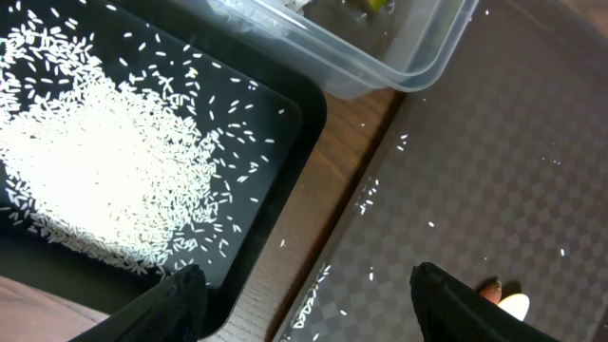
Q1. Where's the black tray at (39,262) relative to the claw, left or right? Answer in a sentence.
A1. Pretty sure it's left.

Q2. What is the projected distance from the fingertips to the black tray at (39,262) along the approach direction? Answer in a sentence.
A2. That'd be 7.9 cm.

